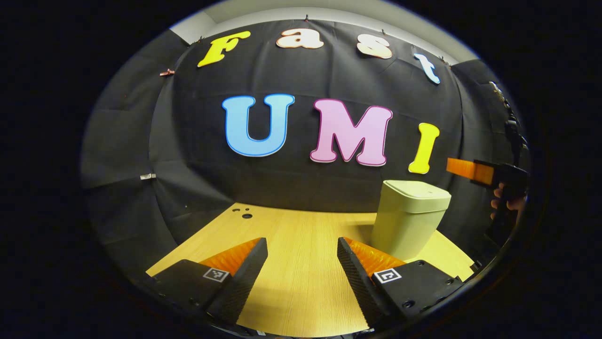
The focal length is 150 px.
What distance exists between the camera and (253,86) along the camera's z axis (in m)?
0.546

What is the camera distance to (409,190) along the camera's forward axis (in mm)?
337

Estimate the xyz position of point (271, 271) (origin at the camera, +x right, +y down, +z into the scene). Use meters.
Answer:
(-0.092, 0.345, 0.370)

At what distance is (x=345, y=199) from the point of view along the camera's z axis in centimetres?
71.7

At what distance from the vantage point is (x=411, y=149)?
56.7 cm

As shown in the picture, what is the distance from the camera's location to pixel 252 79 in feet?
1.746

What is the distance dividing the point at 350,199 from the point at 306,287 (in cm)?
51.3

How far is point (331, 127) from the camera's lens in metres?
0.602

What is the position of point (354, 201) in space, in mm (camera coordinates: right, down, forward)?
(266, 157, 711)

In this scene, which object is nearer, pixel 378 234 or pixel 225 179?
pixel 378 234

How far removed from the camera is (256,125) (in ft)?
1.991

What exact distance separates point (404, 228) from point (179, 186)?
100.9 cm

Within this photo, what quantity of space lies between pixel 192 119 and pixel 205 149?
210 millimetres

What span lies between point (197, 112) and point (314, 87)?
1.935 ft

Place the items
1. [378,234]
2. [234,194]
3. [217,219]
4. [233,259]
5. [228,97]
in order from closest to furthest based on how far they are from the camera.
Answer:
[233,259] < [378,234] < [228,97] < [217,219] < [234,194]

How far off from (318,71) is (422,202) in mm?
675

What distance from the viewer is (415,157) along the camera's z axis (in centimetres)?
57.7

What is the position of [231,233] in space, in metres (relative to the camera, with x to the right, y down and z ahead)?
(-0.299, 0.290, 0.551)

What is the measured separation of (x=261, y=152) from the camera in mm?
645

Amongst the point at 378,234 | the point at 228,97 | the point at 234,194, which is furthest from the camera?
the point at 234,194

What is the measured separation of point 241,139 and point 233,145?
0.051 m

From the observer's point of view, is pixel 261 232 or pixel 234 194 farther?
pixel 234 194

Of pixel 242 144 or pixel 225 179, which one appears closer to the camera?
pixel 242 144
